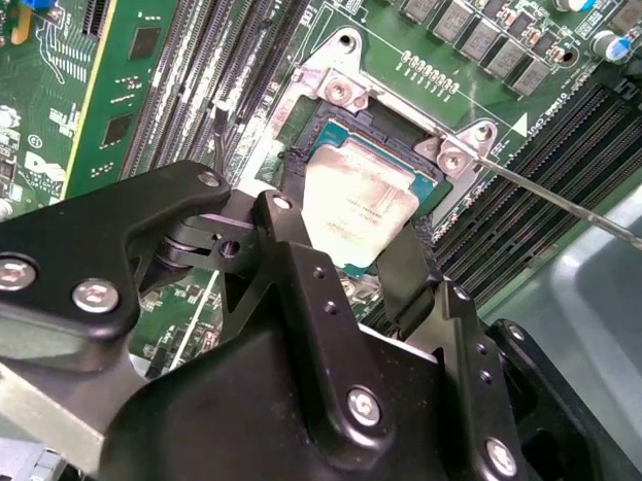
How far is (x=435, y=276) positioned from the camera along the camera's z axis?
0.122 m

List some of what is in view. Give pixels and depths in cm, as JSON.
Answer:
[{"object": "thin locking lever", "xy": [567, 203], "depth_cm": 10.3}, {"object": "cpu", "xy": [356, 198], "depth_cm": 14.4}]

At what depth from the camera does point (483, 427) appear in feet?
0.235

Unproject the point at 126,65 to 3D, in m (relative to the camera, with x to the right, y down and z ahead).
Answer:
(-0.054, -0.049, 0.112)

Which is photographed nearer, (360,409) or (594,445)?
(360,409)

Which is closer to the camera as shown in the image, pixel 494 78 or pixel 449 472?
pixel 449 472

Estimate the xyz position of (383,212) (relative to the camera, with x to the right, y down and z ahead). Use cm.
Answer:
(2.2, -1.0, 14.6)

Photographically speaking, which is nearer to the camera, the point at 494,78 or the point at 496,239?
the point at 494,78

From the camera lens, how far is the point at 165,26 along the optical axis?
0.119m

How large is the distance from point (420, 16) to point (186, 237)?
0.091 m

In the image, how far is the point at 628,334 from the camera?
0.135 m

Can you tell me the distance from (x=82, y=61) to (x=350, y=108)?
3.56 inches

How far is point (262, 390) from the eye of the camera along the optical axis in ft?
0.210

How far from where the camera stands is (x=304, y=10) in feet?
0.398

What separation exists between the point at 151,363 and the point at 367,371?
18.8 centimetres

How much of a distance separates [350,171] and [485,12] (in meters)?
0.062

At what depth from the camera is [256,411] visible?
0.199 feet

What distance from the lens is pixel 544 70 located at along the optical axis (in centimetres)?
12.4
